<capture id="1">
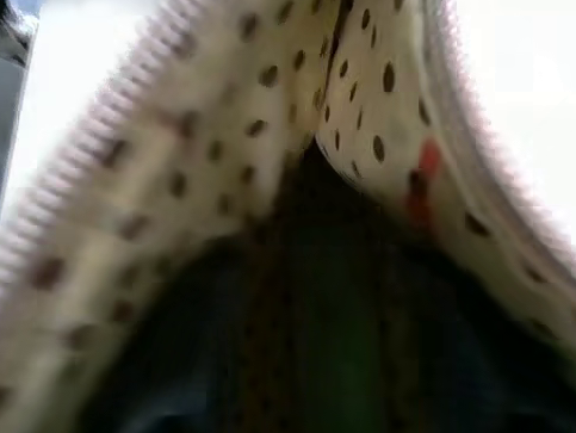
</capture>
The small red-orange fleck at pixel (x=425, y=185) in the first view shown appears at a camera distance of 6.2 cm.
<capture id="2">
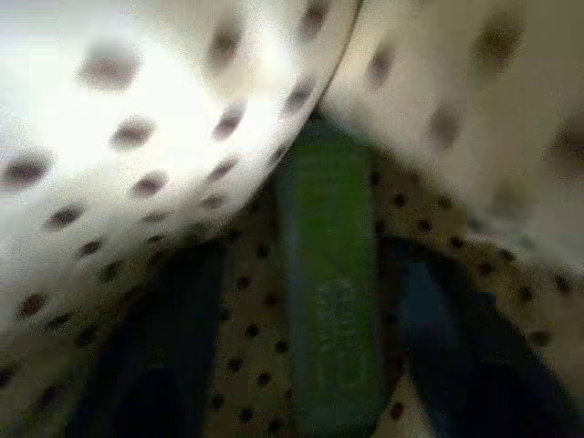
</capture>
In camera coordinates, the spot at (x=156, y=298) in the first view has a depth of 6.7 cm.
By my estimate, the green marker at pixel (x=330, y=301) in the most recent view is 9.0 cm from the camera.
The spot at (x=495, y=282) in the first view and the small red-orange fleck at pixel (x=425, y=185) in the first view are 1.6 cm apart.
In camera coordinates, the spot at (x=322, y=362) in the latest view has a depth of 8.9 cm.
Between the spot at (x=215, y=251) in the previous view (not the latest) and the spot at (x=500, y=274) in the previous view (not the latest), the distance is 4.3 cm.
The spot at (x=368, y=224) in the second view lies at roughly 9.0 cm from the camera.
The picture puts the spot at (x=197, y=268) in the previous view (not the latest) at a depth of 7.3 cm.
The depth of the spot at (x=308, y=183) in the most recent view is 8.6 cm.
